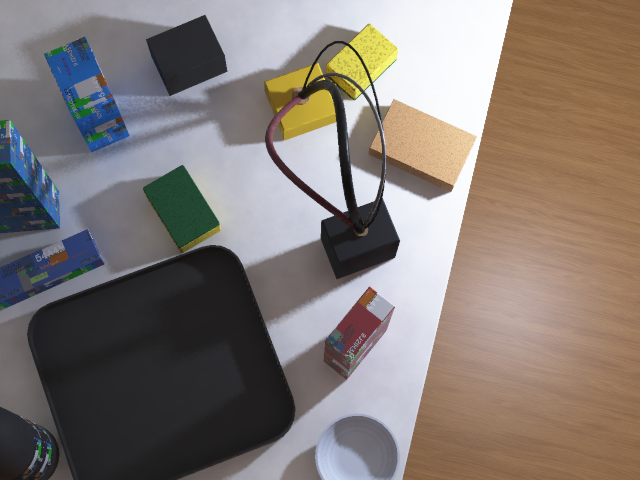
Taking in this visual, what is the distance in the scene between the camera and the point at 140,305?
1.69 metres

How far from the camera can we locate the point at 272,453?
1.64 meters

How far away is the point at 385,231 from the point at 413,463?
0.78 meters

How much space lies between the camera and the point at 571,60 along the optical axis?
2.47 metres

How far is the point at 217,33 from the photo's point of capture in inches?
70.73

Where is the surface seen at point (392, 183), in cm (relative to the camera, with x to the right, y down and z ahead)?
(10.5, -8.2, 174.0)

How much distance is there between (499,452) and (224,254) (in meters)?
0.82

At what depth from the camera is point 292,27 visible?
70.88 inches

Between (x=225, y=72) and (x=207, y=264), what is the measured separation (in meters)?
0.29

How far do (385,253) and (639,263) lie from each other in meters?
0.89

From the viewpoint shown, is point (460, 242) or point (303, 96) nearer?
point (303, 96)

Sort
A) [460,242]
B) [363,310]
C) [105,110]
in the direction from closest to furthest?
[363,310]
[105,110]
[460,242]

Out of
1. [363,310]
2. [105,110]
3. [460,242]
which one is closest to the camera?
[363,310]

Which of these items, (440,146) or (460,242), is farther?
(460,242)

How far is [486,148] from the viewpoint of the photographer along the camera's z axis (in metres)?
2.42

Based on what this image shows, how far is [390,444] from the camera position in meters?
1.63

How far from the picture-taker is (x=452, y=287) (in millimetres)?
2345

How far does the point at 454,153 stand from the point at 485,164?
0.70m

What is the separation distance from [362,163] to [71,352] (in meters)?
0.49

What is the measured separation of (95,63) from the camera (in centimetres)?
160.4

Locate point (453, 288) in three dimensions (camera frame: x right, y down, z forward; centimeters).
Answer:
(26.1, 9.5, 234.5)

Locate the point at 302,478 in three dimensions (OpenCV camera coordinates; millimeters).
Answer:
(-24, 324, 1632)

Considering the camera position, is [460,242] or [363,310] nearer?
[363,310]
